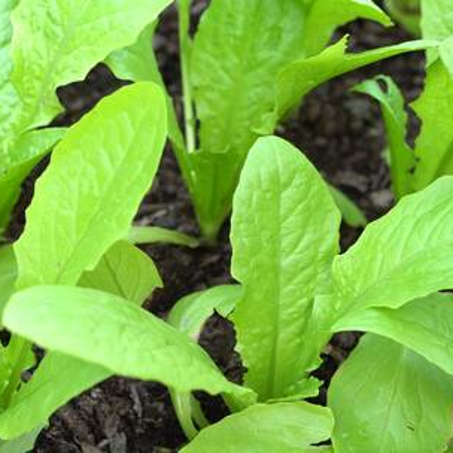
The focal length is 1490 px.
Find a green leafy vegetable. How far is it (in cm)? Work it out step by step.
Position in the image: (279, 263)
Opposite edges: (273, 397), (285, 143)
Size in the image = √((285 − 273)² + (397 − 143)²) = 254 px
Real size ≈ 8.7 cm
Depth = focal length × real size / size in the image = 1490 × 8.7 / 254 = 51.0 cm
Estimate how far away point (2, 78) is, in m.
0.57
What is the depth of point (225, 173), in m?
0.59
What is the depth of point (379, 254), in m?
0.50
